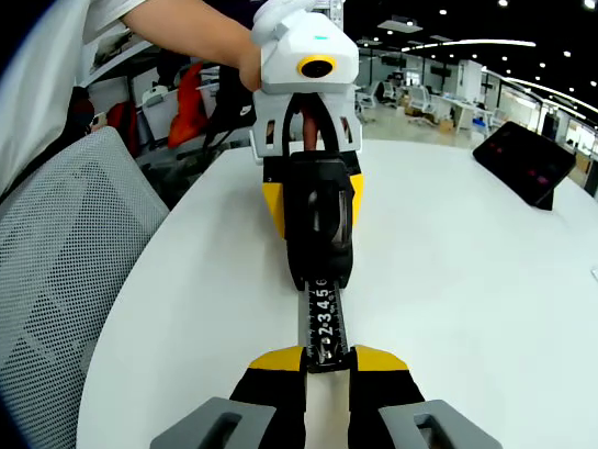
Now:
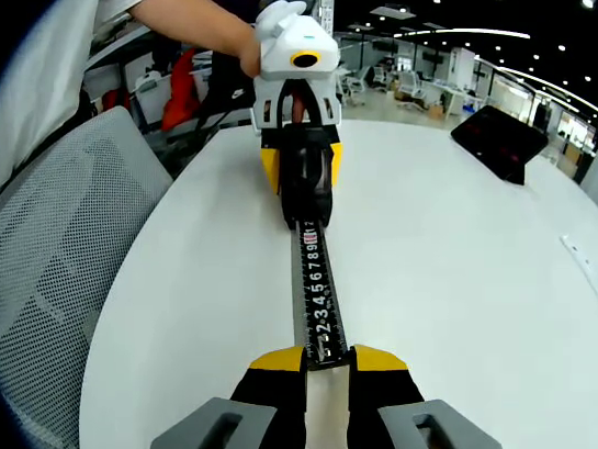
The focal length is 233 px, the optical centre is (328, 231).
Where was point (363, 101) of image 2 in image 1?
[374, 117]
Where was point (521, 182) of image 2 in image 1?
[550, 207]
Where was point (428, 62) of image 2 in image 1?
[436, 75]
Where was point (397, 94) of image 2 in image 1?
[408, 110]
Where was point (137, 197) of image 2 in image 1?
[131, 227]
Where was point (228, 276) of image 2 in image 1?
[228, 342]
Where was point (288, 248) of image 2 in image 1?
[299, 308]
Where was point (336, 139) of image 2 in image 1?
[356, 170]
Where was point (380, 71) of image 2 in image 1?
[389, 87]
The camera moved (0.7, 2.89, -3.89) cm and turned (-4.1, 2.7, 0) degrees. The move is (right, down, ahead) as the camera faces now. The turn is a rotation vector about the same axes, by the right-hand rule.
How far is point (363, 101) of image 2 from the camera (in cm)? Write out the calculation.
Same point in image 1: (374, 117)
Lens distortion: too large to triangulate
Depth by eye ≈ 376.8 cm
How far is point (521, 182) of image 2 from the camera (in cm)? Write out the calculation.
Same point in image 1: (550, 207)
Lens distortion: too large to triangulate
Depth by eye ≈ 33.1 cm
